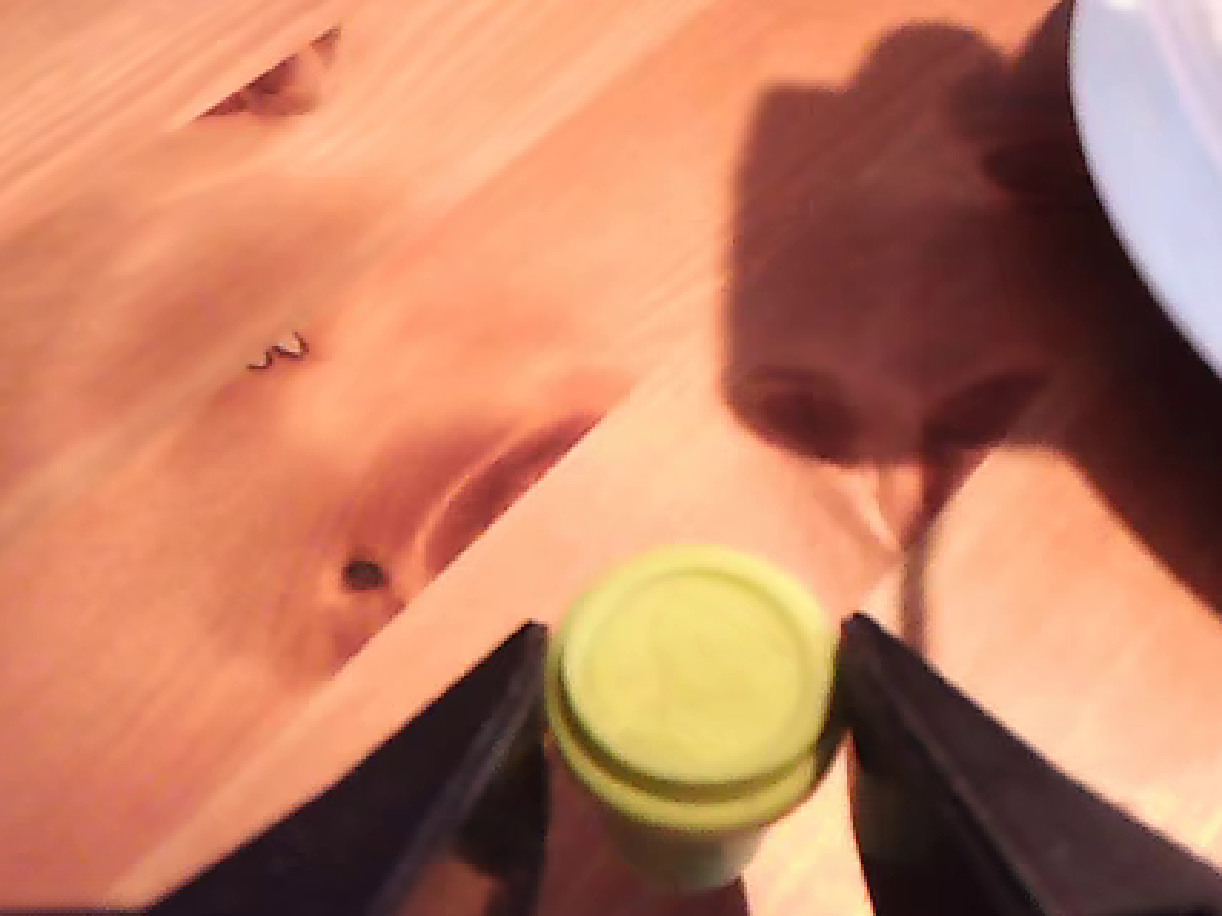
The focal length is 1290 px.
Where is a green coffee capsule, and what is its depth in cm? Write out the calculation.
Location: (688, 708)
Edges: (613, 570), (783, 814)
Size in the image = √((783 − 613)² + (814 − 570)²) = 297 px
Actual size ≈ 2.8 cm
Distance = focal length × actual size ÷ size in the image = 1290 × 2.8 ÷ 297 = 12.2 cm
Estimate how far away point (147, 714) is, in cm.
16.9
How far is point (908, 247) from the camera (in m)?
0.22
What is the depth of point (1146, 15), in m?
0.22
